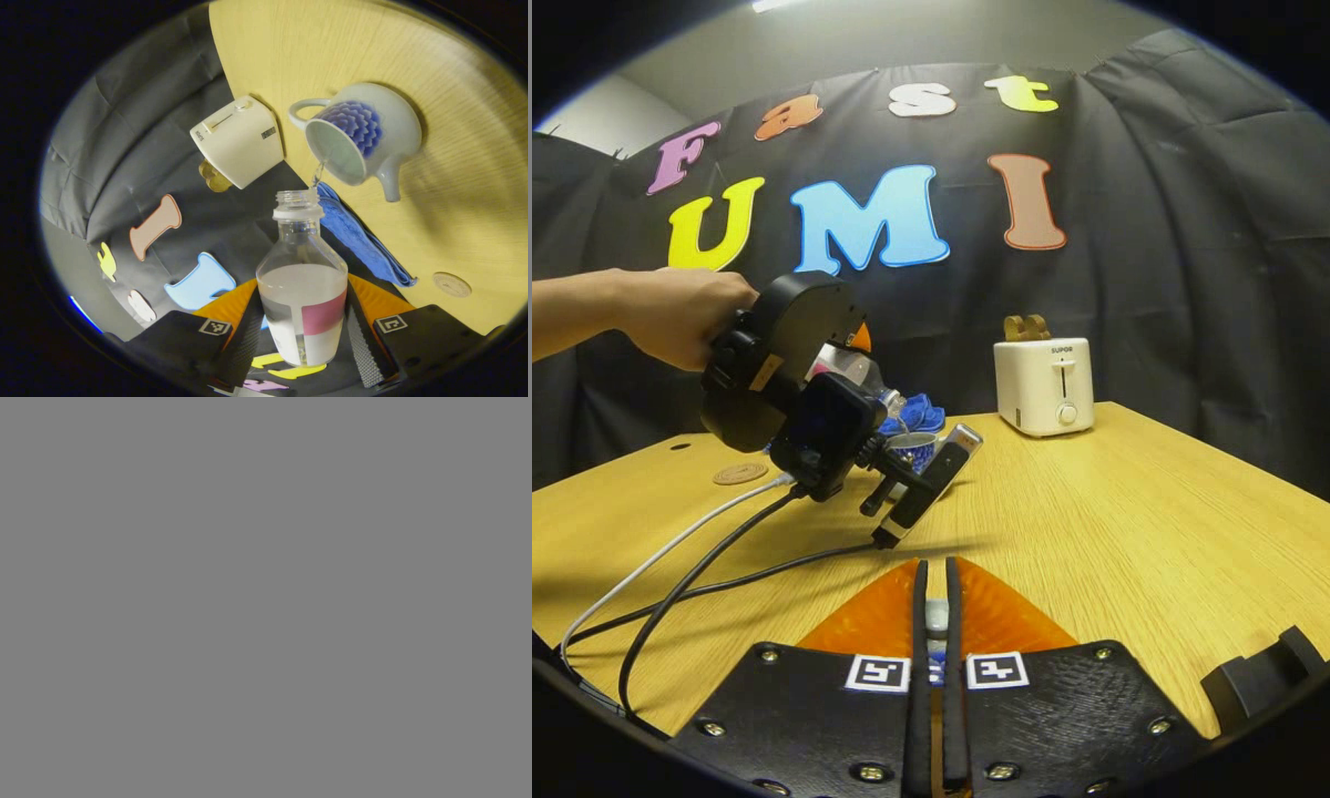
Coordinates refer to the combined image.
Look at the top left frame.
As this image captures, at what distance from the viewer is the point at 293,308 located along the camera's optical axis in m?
0.087

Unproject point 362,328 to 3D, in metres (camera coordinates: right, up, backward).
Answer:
(0.044, -0.075, -0.054)

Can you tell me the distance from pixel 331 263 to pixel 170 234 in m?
0.590

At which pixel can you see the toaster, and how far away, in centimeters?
(238, 140), 30.1 centimeters

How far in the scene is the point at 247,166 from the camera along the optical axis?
38.0 cm

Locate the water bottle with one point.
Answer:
(303,286)

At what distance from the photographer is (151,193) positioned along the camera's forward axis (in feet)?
1.963

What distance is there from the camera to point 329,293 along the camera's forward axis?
0.087 m

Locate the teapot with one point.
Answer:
(363,136)

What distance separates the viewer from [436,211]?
11.4cm

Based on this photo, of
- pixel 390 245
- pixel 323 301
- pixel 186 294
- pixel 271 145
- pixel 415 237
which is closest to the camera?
pixel 323 301

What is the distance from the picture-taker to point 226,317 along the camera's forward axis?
0.259 feet

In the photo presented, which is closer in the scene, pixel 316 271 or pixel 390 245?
pixel 316 271

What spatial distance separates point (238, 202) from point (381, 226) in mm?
390

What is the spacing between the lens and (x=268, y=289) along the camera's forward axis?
9.7cm

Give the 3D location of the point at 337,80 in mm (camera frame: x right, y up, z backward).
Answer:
(59, 124, -115)

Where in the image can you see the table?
(474,165)

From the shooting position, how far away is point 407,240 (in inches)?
7.88

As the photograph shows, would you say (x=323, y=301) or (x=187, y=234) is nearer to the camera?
(x=323, y=301)

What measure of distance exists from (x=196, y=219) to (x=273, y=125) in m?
0.396

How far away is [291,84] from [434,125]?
17.6 centimetres
